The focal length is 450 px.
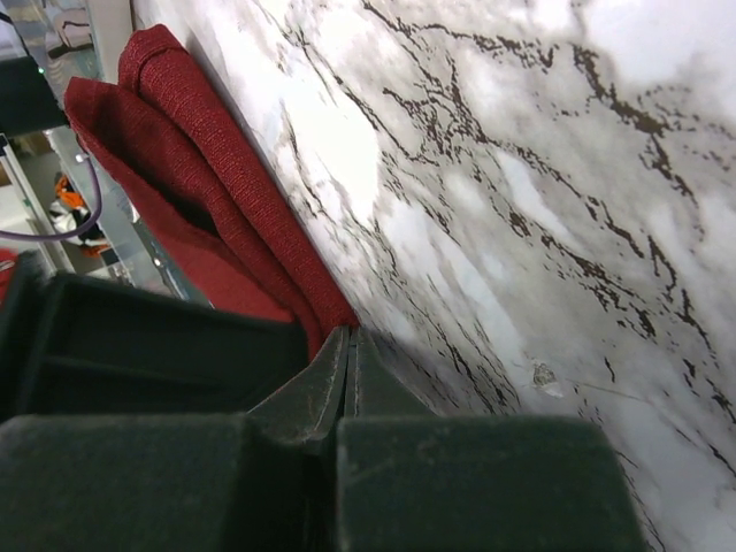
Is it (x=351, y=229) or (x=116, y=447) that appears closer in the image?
(x=116, y=447)

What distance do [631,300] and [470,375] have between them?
0.05 metres

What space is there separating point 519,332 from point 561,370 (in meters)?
0.01

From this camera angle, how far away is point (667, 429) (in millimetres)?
75

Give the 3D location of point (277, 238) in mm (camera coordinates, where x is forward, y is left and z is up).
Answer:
(149, 31, 13)

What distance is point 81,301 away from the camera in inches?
4.96

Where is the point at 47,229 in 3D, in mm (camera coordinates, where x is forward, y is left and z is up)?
(1961, 1421, 215)

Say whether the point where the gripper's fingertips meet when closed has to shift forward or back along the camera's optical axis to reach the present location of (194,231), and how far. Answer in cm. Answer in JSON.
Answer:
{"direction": "forward", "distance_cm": 1.9}

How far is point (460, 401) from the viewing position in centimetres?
12.3

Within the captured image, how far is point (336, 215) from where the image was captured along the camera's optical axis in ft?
0.43

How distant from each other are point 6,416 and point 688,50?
14.3 cm

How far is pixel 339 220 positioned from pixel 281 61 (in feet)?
0.15

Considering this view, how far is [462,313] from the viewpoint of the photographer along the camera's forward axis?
105 mm

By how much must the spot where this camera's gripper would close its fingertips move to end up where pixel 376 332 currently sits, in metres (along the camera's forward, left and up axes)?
(-0.005, -0.008, 0.002)

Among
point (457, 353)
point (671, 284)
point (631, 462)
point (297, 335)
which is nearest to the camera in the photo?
point (671, 284)

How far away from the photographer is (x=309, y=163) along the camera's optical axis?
0.424 feet

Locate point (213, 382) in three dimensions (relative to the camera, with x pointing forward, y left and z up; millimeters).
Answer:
(138, 48, -32)

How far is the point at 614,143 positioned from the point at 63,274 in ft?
0.43

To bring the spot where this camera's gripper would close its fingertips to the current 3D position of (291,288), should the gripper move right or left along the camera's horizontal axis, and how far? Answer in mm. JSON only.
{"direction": "left", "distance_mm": 21}

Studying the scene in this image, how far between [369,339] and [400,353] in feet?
0.04

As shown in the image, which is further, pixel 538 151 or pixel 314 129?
pixel 314 129

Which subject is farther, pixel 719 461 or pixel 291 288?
pixel 291 288

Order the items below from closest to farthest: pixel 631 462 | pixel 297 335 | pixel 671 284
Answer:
pixel 671 284, pixel 631 462, pixel 297 335

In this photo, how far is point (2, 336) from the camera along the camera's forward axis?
3.92 inches

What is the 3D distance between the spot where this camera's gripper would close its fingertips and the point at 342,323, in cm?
0.6

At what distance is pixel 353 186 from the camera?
0.12 m

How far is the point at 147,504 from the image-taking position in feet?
0.10
